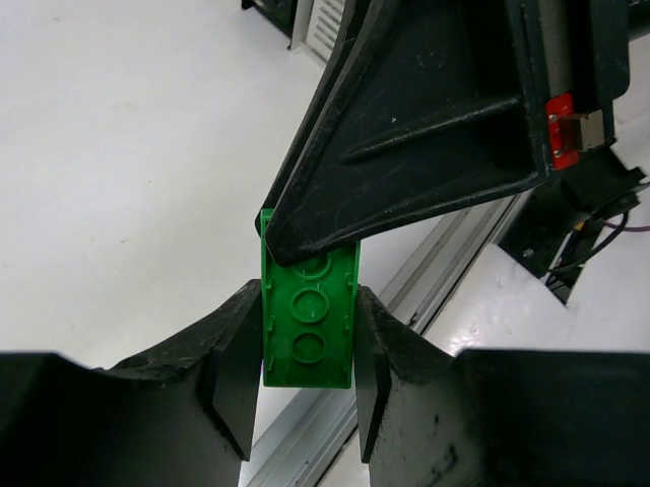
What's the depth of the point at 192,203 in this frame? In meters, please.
0.449

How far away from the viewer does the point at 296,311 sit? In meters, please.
0.137

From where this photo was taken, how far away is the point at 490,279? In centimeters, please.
49.5

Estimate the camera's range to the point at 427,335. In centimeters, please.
44.6

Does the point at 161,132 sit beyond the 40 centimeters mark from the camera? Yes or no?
Yes.

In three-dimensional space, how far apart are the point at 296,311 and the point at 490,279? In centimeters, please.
41.8

